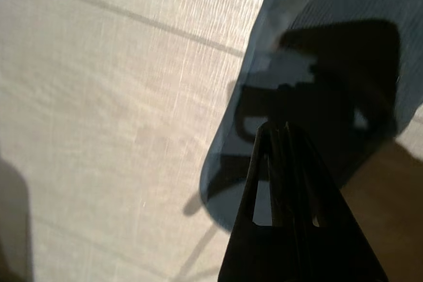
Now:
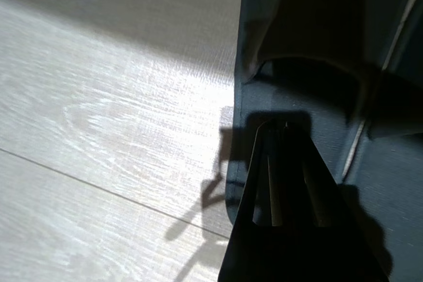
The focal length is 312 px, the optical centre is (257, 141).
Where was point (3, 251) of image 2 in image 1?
[59, 125]
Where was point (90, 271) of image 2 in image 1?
[163, 148]
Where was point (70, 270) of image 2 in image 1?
[138, 147]
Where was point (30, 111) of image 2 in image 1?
out of view
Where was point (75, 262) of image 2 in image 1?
[144, 137]
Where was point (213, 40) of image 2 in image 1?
out of view
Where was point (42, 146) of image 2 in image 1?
out of view
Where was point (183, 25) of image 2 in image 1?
out of view
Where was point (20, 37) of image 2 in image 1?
out of view
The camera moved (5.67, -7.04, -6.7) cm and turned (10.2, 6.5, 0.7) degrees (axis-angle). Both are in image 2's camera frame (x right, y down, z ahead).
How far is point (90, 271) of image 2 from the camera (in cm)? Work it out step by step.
Match in image 1: (163, 148)
Lens distortion: small
With the camera's turn undone = (163, 148) rotated by (-10.2, -6.5, -0.7) degrees = (121, 207)
Shift in y = 207 - 271 = -64 px
Pixels from centre = 207 - 141 = 66 px
Depth = (focal length × move down - pixels from centre × move ahead) / shift = (312 × (-7.04) - 66 × (-6.7)) / (-64) = (-2196.48 - (-442.2)) / (-64) = -1754.28 / (-64) = 27.4 cm
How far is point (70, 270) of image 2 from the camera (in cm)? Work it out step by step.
Match in image 1: (138, 147)
Lens distortion: small
With the camera's turn undone = (138, 147) rotated by (-10.2, -6.5, -0.7) degrees = (93, 207)
Shift in y = 207 - 270 = -63 px
Pixels from centre = 207 - 141 = 66 px
Depth = (focal length × move down - pixels from centre × move ahead) / shift = (312 × (-7.04) - 66 × (-6.7)) / (-63) = (-2196.48 - (-442.2)) / (-63) = -1754.28 / (-63) = 27.8 cm
